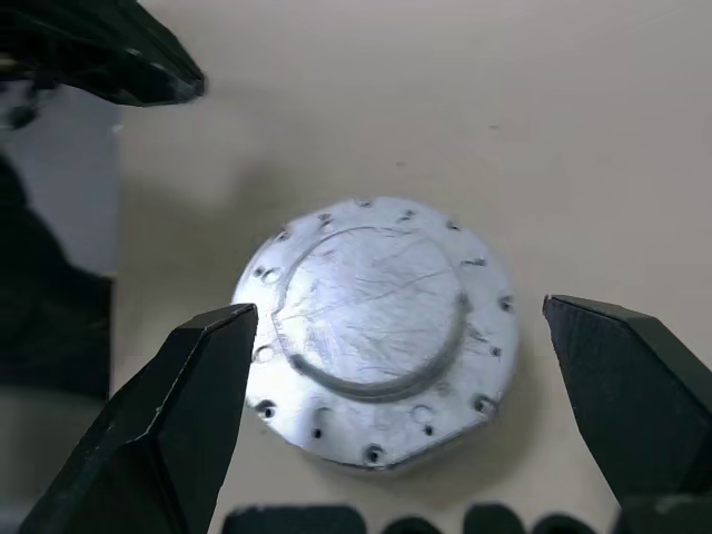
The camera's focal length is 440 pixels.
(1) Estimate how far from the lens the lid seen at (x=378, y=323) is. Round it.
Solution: 14 cm
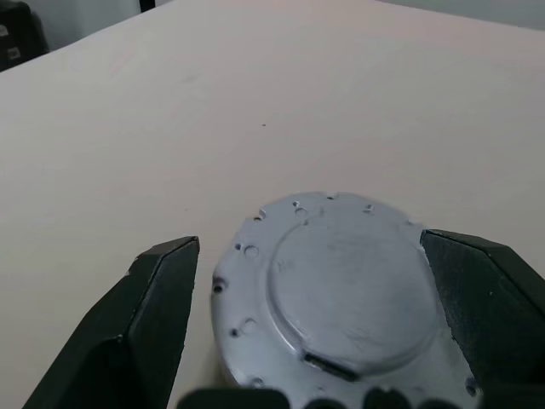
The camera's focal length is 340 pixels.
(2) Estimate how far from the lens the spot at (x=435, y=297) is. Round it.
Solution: 10 cm
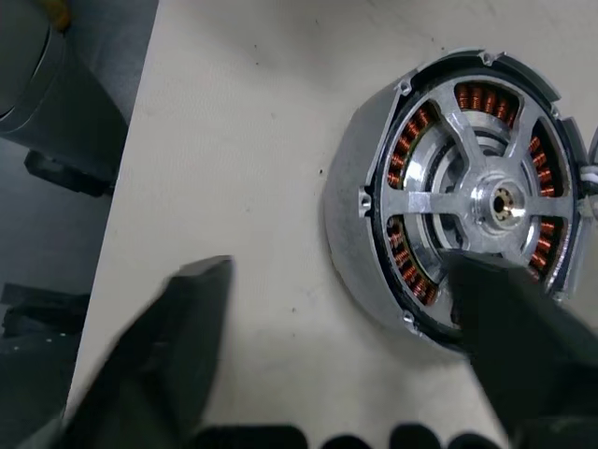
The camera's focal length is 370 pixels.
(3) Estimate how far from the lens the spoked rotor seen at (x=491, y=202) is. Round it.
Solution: 11 cm
